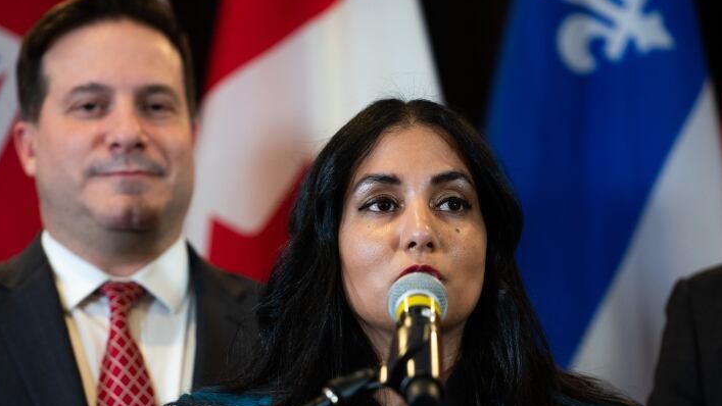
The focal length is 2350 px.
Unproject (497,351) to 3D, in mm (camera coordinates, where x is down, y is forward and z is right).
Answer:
(262, 4140, 241)

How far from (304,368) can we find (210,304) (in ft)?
4.09

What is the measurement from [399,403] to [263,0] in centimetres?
299

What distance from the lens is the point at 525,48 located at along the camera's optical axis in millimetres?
6706

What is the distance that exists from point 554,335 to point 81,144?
172cm

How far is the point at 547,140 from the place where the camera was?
660 centimetres

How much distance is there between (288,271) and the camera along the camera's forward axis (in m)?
4.20

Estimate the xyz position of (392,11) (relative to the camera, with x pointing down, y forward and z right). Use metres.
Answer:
(-0.55, 6.75, 0.09)

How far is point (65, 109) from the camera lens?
5.35 m

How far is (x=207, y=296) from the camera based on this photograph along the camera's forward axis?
5280mm

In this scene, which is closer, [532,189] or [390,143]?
[390,143]

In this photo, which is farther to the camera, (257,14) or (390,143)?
(257,14)

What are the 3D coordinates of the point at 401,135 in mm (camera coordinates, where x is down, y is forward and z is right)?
(-117, 4055, 71)

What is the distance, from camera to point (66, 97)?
5.36m

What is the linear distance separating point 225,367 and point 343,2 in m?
2.28

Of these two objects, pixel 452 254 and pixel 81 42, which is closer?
pixel 452 254

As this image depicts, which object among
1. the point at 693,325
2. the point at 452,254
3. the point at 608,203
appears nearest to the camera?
the point at 452,254

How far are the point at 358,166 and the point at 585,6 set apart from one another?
276cm

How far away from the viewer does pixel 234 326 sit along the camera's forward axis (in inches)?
204

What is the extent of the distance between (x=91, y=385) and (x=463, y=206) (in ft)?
4.06

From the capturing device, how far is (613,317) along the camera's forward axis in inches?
252

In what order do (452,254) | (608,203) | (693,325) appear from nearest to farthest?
1. (452,254)
2. (693,325)
3. (608,203)

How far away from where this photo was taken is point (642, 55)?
21.9 ft
